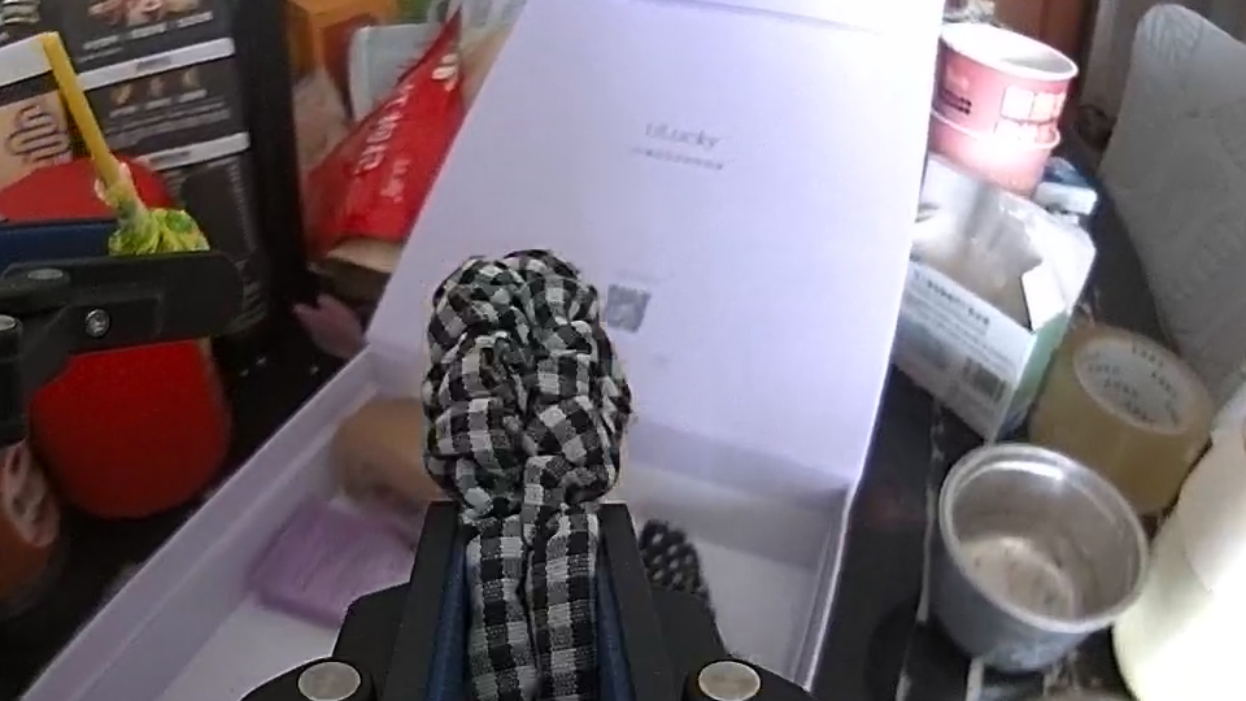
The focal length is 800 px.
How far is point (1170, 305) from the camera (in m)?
0.48
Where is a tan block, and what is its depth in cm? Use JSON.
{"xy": [380, 448], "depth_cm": 31.9}
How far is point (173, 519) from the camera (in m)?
0.34
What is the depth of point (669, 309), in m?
0.33
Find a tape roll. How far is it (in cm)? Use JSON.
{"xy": [1122, 399], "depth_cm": 33.8}
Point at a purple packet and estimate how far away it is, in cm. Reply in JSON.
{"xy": [330, 560], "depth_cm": 30.5}
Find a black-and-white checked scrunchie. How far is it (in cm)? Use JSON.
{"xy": [527, 453], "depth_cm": 11.3}
